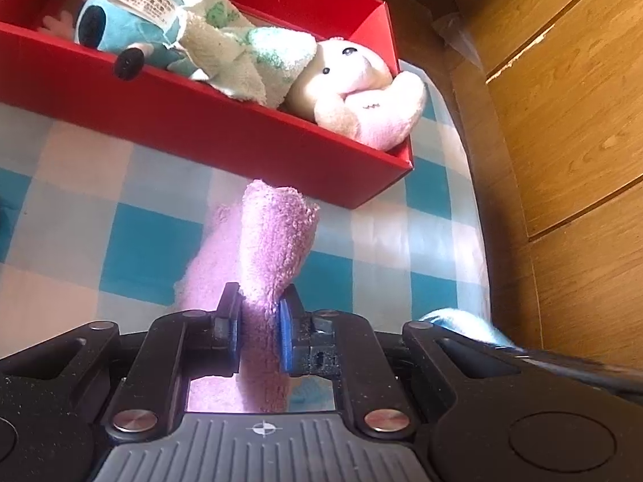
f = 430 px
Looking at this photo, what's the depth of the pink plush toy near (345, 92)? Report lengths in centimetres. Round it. about 26 cm
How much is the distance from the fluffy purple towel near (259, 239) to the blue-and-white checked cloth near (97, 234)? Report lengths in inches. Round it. about 5 in
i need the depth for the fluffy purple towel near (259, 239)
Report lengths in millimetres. about 145 mm
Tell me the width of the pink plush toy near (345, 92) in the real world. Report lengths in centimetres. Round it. about 8 cm
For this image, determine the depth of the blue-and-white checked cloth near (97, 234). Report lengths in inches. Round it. about 9 in
